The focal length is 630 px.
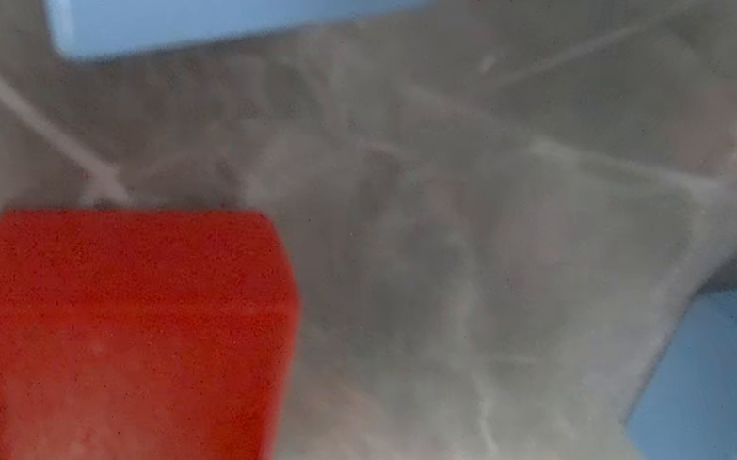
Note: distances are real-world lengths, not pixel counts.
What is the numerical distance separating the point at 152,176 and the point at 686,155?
0.066 m

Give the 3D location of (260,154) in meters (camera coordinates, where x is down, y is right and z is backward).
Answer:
(-0.008, -0.012, -0.069)

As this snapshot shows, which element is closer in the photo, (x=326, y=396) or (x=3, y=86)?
(x=3, y=86)

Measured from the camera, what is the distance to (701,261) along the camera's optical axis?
0.358 feet

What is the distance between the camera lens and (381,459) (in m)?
0.109

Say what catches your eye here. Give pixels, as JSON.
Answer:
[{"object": "red block", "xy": [133, 428]}]

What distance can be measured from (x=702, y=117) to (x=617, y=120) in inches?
0.44

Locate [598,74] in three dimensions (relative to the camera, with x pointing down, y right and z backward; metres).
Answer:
(-0.017, 0.024, -0.082)

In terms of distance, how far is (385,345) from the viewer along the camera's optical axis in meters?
0.095

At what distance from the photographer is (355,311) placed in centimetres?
8.9

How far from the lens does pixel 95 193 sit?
6.3cm

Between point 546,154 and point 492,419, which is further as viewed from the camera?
point 492,419

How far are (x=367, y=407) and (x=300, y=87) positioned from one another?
5.2cm

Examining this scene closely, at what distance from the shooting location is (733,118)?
95 millimetres

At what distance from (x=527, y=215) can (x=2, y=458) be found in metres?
0.068

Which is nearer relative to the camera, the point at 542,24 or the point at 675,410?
the point at 542,24

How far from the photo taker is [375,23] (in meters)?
0.067

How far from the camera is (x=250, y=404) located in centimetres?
6.4
